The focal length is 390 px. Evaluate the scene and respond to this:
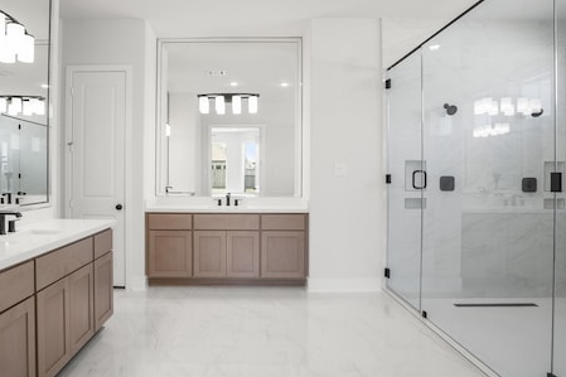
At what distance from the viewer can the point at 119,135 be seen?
3814mm

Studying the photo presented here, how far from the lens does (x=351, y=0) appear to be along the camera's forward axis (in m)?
3.64

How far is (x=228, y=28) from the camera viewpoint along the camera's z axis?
407cm

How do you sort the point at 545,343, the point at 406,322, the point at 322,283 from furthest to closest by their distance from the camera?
1. the point at 322,283
2. the point at 406,322
3. the point at 545,343

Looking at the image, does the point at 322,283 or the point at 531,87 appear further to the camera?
the point at 322,283

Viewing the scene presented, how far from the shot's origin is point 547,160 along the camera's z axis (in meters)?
2.10

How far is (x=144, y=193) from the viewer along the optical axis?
3.90 metres

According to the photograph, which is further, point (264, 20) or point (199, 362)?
point (264, 20)

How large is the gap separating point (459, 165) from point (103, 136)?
3245mm

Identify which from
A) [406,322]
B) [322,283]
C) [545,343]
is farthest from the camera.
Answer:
[322,283]

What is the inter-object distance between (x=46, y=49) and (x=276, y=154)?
250 centimetres

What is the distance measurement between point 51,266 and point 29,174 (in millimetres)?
916

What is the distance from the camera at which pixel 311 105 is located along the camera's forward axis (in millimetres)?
4064

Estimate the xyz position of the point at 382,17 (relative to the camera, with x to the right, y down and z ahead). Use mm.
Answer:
(1007, -1773, 4069)

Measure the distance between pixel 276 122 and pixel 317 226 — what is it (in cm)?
125

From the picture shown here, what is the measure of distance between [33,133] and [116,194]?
4.62ft

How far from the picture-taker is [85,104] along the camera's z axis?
3786 millimetres

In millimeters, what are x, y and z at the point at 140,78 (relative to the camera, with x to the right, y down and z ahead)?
(-1479, -1135, 3823)

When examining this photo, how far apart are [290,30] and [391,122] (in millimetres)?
1486

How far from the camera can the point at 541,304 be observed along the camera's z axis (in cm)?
220

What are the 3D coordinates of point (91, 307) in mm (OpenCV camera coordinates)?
(-1273, 784, 2465)

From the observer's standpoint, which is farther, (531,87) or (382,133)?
(382,133)

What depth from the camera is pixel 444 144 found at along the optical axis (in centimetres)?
315
